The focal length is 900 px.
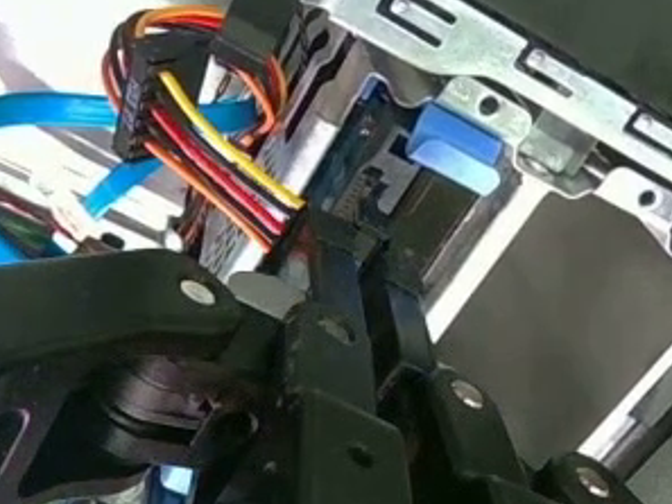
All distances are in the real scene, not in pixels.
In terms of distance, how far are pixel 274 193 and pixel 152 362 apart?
6.4cm

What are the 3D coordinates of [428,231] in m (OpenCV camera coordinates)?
(0.018, -0.004, 0.178)

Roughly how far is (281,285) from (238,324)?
0.064ft

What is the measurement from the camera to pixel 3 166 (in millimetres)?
321

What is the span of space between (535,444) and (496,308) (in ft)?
0.22

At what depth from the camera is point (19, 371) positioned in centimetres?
8.6

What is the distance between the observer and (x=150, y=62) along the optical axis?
16.5 centimetres

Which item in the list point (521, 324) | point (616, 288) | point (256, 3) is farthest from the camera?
point (521, 324)

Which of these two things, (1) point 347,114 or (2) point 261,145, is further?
(2) point 261,145

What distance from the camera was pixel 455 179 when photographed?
0.16 metres

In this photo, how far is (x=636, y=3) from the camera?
14.0 centimetres

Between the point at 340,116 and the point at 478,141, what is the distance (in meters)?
0.03

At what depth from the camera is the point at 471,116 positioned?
0.16 metres

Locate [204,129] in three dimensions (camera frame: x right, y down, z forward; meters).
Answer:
(-0.024, -0.022, 0.162)

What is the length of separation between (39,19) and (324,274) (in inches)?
8.26

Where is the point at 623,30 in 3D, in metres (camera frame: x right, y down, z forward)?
(0.043, -0.033, 0.141)

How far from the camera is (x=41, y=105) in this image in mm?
188

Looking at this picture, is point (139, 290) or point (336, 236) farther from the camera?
point (336, 236)

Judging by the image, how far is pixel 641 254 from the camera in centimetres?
22.6

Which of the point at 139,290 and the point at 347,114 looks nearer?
the point at 139,290

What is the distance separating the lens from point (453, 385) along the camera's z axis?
0.13 metres

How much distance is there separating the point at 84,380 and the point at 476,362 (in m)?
0.21

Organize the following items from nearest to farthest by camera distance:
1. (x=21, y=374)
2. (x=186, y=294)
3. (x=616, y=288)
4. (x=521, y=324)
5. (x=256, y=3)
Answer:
(x=21, y=374)
(x=186, y=294)
(x=256, y=3)
(x=616, y=288)
(x=521, y=324)
